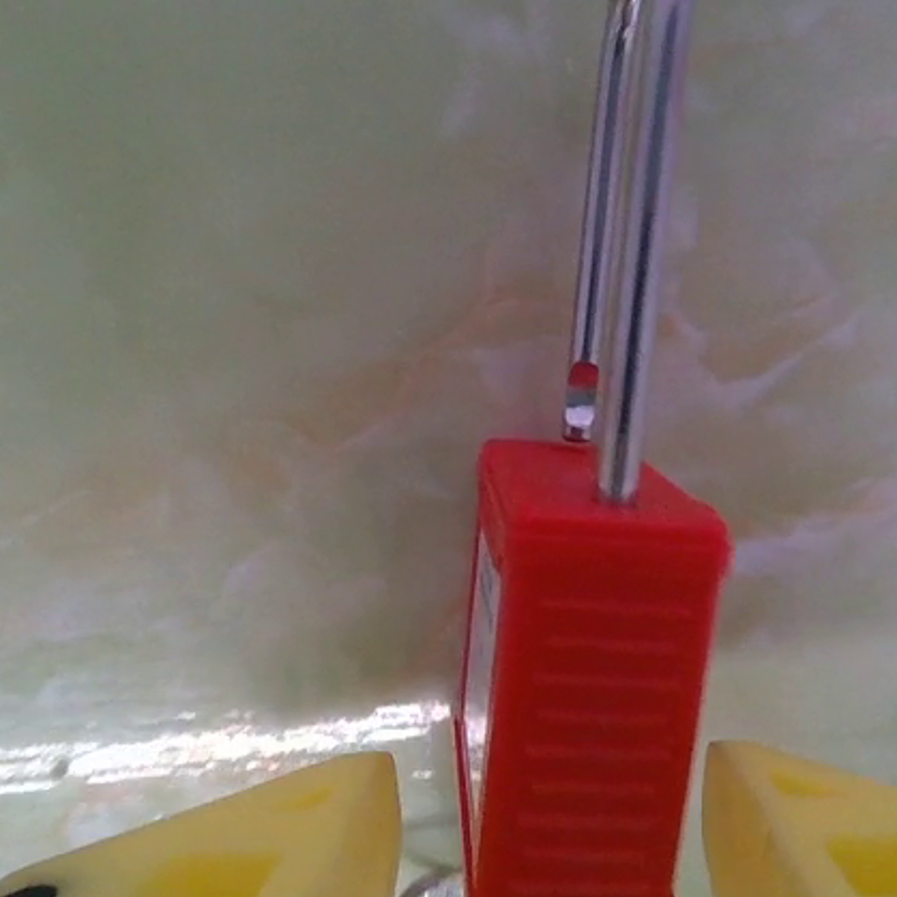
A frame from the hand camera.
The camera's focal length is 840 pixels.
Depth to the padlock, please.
74 mm.

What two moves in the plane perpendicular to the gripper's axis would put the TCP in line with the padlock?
Right 4 mm, then up 33 mm.

